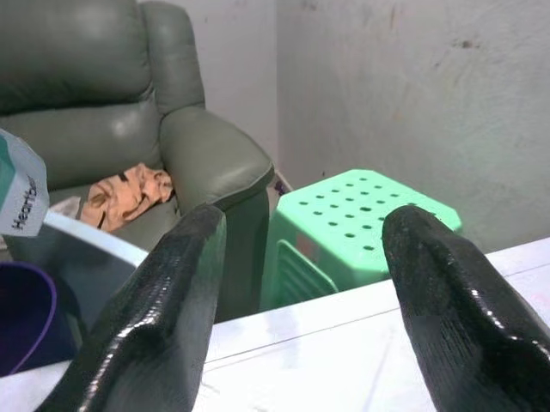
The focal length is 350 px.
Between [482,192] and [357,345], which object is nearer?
[357,345]

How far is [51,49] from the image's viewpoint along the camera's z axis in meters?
0.960

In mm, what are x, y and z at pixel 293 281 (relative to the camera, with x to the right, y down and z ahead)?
(39, 144, 637)

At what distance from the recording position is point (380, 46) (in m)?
0.811

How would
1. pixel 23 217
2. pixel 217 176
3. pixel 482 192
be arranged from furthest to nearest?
1. pixel 217 176
2. pixel 482 192
3. pixel 23 217

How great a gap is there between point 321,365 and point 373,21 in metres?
0.837

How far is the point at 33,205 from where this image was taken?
0.187m

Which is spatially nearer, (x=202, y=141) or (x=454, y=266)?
(x=454, y=266)

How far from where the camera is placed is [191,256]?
0.069 metres

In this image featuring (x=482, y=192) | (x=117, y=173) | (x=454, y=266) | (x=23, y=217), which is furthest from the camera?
(x=117, y=173)

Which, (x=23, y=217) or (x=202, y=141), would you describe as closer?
(x=23, y=217)

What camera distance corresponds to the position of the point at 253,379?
0.635ft

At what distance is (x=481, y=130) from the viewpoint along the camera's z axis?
60.8cm

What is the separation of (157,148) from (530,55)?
3.194 ft

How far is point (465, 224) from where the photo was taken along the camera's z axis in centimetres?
66.9

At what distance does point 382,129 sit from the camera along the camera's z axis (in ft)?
2.805

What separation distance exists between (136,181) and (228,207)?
347 millimetres

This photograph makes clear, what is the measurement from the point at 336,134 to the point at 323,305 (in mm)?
899

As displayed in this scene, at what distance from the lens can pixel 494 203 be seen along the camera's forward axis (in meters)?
0.606

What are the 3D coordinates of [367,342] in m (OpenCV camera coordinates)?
(0.059, 0.087, 0.216)

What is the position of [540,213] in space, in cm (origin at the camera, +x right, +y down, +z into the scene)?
(41.9, 1.6, 53.7)

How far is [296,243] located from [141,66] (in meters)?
0.833

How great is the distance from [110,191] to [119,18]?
527mm
